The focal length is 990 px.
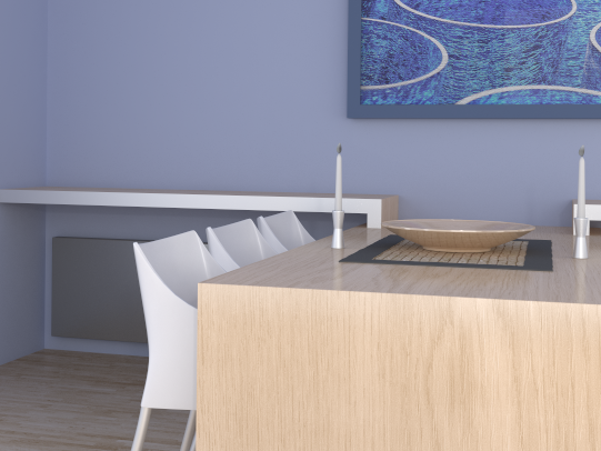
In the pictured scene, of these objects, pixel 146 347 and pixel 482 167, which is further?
pixel 146 347

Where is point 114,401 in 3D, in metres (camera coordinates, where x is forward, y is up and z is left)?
(4.07, -0.72, 0.76)

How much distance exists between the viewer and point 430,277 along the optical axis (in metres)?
2.55

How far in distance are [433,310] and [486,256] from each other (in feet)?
2.95

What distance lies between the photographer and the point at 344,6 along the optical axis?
458 centimetres

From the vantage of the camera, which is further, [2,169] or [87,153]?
[87,153]

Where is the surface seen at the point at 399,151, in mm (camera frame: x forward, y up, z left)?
(4570, 343, -456)

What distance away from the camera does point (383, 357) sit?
7.42ft

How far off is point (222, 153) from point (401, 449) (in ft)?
8.94

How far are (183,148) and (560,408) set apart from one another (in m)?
2.99

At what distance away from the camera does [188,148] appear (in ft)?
15.8

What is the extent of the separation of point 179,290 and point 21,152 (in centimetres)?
220

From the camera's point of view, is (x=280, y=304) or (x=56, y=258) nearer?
(x=280, y=304)

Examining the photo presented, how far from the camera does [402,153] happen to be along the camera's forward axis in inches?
180

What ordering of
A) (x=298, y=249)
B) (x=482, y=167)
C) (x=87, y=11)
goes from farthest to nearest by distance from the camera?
(x=87, y=11)
(x=482, y=167)
(x=298, y=249)

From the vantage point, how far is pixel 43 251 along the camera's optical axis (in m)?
5.04

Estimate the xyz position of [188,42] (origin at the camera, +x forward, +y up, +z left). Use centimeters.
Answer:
(479, 90, 55)

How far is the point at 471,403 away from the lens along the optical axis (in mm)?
2220

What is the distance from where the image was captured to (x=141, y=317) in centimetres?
486

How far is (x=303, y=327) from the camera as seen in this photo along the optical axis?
230 cm

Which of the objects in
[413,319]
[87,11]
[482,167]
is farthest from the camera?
[87,11]

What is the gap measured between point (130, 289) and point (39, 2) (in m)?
1.52

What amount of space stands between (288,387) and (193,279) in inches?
28.8
